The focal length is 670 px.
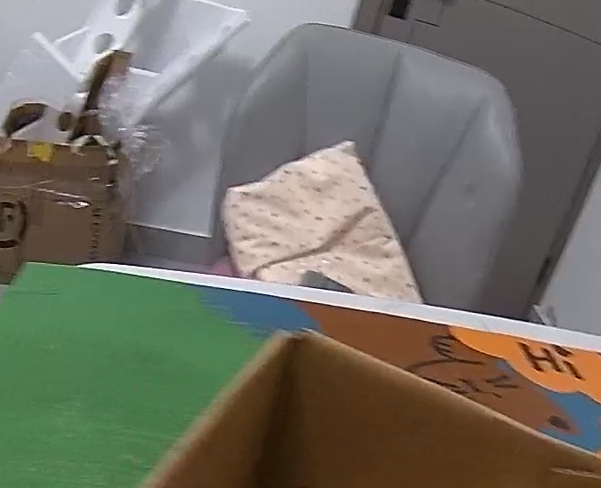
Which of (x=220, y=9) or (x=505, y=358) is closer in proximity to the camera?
(x=505, y=358)

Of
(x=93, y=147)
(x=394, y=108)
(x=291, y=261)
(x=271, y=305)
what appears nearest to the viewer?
(x=271, y=305)

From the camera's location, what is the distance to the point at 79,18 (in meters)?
1.81

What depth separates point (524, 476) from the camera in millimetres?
255

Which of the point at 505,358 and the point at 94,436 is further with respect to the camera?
the point at 505,358

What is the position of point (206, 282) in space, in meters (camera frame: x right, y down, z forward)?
(-0.075, 0.029, 0.531)

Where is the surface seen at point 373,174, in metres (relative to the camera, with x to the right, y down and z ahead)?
(0.122, -0.120, 1.131)

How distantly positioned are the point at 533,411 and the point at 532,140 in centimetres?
172.3

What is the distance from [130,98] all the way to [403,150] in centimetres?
91.5

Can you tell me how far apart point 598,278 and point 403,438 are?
182.9 centimetres

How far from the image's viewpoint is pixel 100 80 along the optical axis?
1661mm

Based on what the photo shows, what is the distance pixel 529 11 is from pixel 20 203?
1540 millimetres

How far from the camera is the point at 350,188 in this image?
3.507 ft

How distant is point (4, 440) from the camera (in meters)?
0.32

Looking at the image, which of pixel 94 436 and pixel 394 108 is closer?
pixel 94 436

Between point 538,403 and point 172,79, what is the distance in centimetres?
146.6

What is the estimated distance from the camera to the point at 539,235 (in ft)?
7.08

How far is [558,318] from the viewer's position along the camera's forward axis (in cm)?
208.1

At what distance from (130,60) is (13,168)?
42.2cm

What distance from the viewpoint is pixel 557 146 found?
6.656 feet

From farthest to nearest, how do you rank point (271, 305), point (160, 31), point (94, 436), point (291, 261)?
point (160, 31)
point (291, 261)
point (271, 305)
point (94, 436)

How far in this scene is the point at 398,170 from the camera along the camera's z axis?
111.8cm

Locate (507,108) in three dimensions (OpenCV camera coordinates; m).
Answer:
(0.338, -0.238, 1.073)
